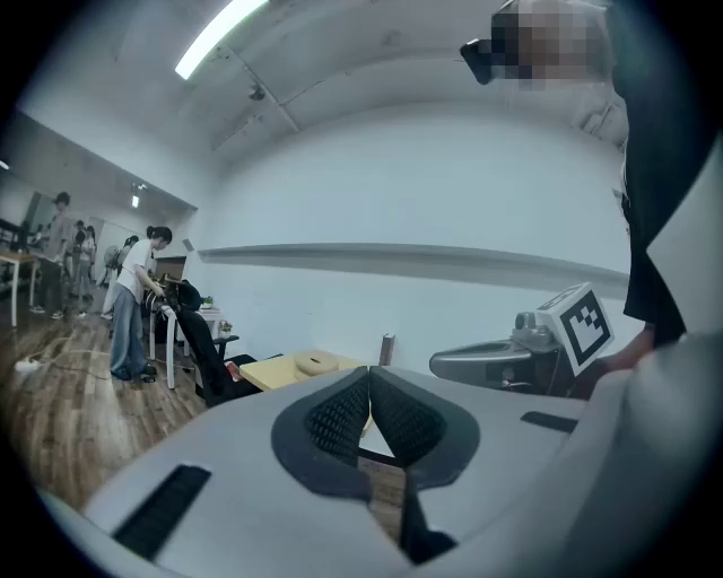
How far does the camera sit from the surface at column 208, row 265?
about 1.885 meters
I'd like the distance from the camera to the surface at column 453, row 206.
about 0.879 meters
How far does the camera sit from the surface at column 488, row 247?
about 0.779 meters
